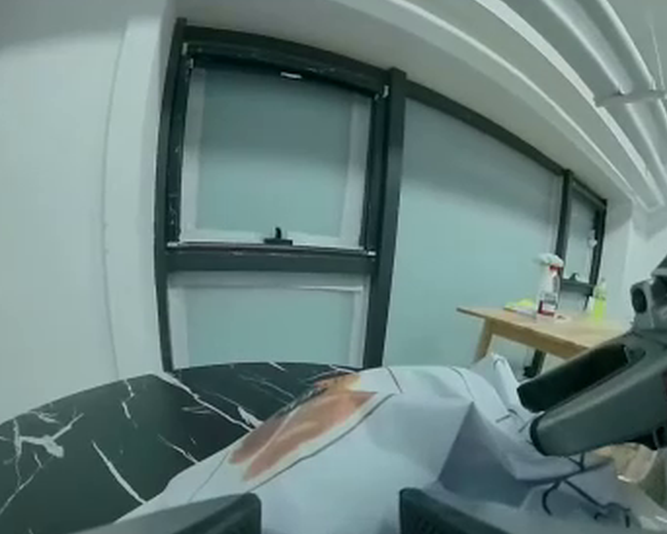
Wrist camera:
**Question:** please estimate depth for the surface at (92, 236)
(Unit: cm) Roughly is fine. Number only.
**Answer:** 64

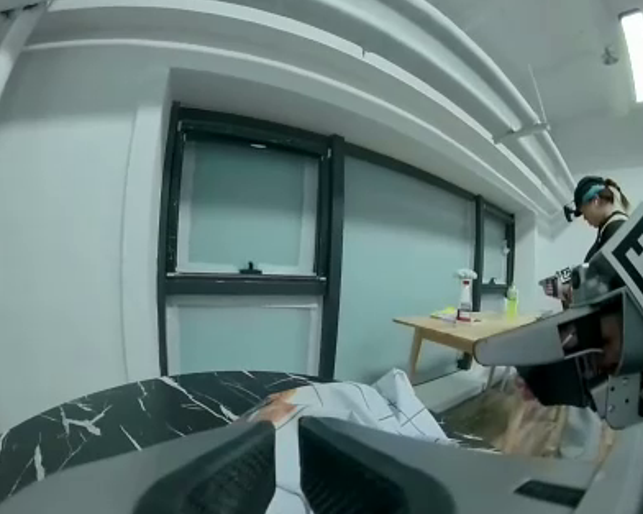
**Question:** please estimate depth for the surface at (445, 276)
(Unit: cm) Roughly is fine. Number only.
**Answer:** 202

